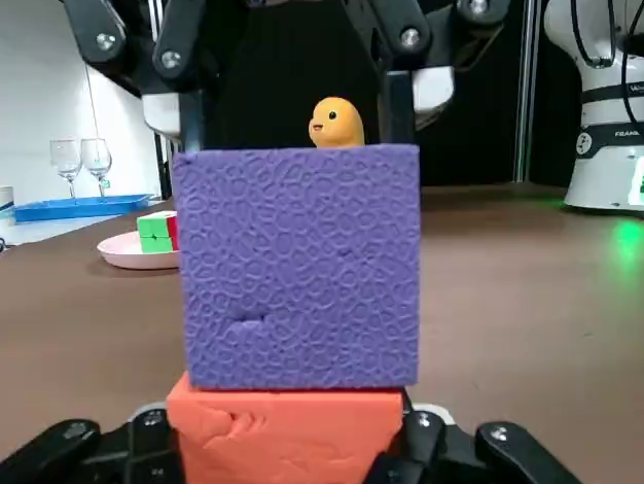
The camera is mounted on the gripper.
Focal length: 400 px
> Camera-to-orange foam block @ (290,438) range, in centimetres? Just the number.
10
> Say whether the spot at pixel (528,13) sits closer to the lens than the purple foam block @ (300,269) does. Return a boolean.
false
> In this picture, how far from the camera is the spot at pixel (284,185), in centimetres? Just the number.
9
> Give the depth of the spot at pixel (150,468) relative to the camera. Give it in centimetres. Just the number.
8
> How far does the camera sit from the spot at pixel (87,315), in centimetres? Just the number.
33
> The spot at pixel (392,158) and the spot at pixel (475,194): which of them is farther from the lens?
spot at pixel (475,194)
> how far the orange foam block @ (290,438) from the purple foam block @ (300,269)
Give it in centimetres. Just the number.
4
